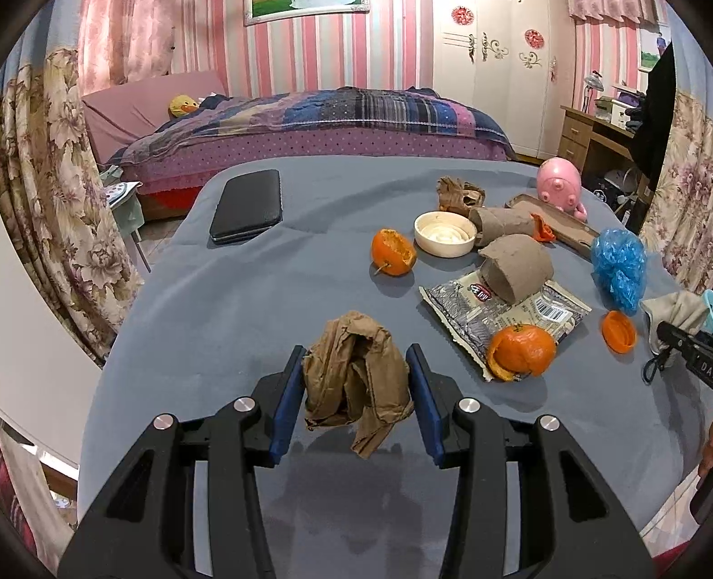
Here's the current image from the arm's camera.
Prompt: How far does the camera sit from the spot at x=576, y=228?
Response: around 0.289 m

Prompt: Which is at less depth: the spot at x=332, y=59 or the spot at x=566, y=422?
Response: the spot at x=566, y=422

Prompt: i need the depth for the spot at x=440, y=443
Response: around 0.063 m

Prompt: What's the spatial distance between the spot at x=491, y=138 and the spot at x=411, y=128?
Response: around 0.370 m

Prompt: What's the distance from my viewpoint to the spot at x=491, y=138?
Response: around 1.001 m

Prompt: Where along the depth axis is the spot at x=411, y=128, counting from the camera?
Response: around 1.020 m

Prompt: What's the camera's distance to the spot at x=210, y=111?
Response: around 1.702 m

